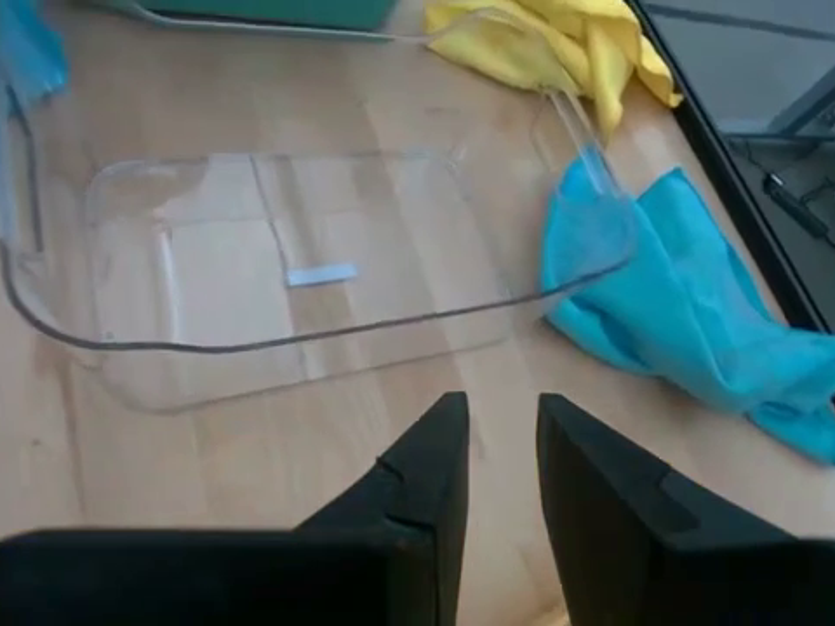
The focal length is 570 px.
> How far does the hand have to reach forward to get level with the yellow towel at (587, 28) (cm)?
roughly 38.3 cm
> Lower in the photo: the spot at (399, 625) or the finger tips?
the spot at (399, 625)
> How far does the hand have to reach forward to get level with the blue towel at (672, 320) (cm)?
roughly 21.8 cm
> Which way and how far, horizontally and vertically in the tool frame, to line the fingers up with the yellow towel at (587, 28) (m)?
right 0.091 m; up 0.112 m
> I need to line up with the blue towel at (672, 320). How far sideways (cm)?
right 12.0 cm
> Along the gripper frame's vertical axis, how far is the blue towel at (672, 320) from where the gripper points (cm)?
down 6.4 cm
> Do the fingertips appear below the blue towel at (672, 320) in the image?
yes
